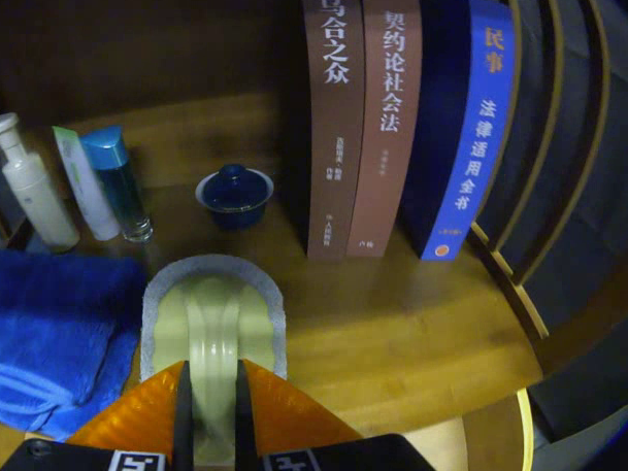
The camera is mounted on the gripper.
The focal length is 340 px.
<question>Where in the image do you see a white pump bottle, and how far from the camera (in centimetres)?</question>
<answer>(30, 184), 23.1 centimetres</answer>
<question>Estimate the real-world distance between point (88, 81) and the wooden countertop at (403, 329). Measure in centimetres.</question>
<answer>About 42.1 centimetres</answer>
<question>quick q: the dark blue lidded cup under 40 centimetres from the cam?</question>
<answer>Yes</answer>
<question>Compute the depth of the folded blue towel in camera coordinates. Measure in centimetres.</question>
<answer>About 15.7 centimetres</answer>
